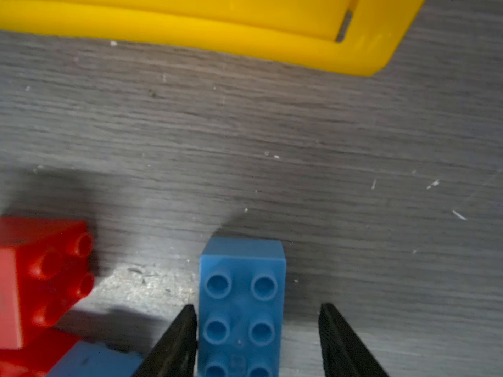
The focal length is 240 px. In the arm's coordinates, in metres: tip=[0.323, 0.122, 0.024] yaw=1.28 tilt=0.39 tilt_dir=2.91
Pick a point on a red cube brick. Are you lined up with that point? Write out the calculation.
Red cube brick: at (11, 265)
Where the gripper would land: (266, 315)
Error right in the picture ≈ -0.078 m
Error up in the picture ≈ 0.027 m
Picture right, in the arm's axes = (cos(yaw), sin(yaw)) = (cos(1.28), sin(1.28)) = (0.287, 0.958)
Picture up, in the arm's axes = (-sin(yaw), cos(yaw)) = (-0.958, 0.287)
Move = error right × picture right + error up × picture up = -0.078 × (0.287, 0.958) + 0.027 × (-0.958, 0.287) = (-0.048, -0.067) m
Goal = tip + move = (0.323, 0.122) + (-0.048, -0.067) = (0.275, 0.055) m
Distance to move = √((-0.048)² + (-0.067)²) = 0.082 m
Lined up (within 0.02 m)? 0.082 ≥ 0.02, so no
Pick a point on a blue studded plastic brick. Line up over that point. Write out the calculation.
Blue studded plastic brick: at (243, 265)
Where the gripper would land: (266, 315)
Error right in the picture ≈ -0.008 m
Error up in the picture ≈ 0.023 m
Picture right, in the arm's axes = (cos(yaw), sin(yaw)) = (cos(1.28), sin(1.28)) = (0.287, 0.958)
Picture up, in the arm's axes = (-sin(yaw), cos(yaw)) = (-0.958, 0.287)
Move = error right × picture right + error up × picture up = -0.008 × (0.287, 0.958) + 0.023 × (-0.958, 0.287) = (-0.024, -0.001) m
Goal = tip + move = (0.323, 0.122) + (-0.024, -0.001) = (0.299, 0.121) m
Distance to move = √((-0.024)² + (-0.001)²) = 0.024 m
Lined up before moving (within 0.02 m)? 0.024 ≥ 0.02, so no
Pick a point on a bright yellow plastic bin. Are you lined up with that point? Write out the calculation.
Bright yellow plastic bin: at (328, 17)
Where the gripper would land: (266, 315)
Error right in the picture ≈ 0.017 m
Error up in the picture ≈ 0.091 m
Picture right, in the arm's axes = (cos(yaw), sin(yaw)) = (cos(1.28), sin(1.28)) = (0.287, 0.958)
Picture up, in the arm's axes = (-sin(yaw), cos(yaw)) = (-0.958, 0.287)
Move = error right × picture right + error up × picture up = 0.017 × (0.287, 0.958) + 0.091 × (-0.958, 0.287) = (-0.082, 0.042) m
Goal = tip + move = (0.323, 0.122) + (-0.082, 0.042) = (0.241, 0.164) m
Distance to move = √((-0.082)² + 0.042²) = 0.092 m
Lined up (within 0.02 m)? 0.092 ≥ 0.02, so no
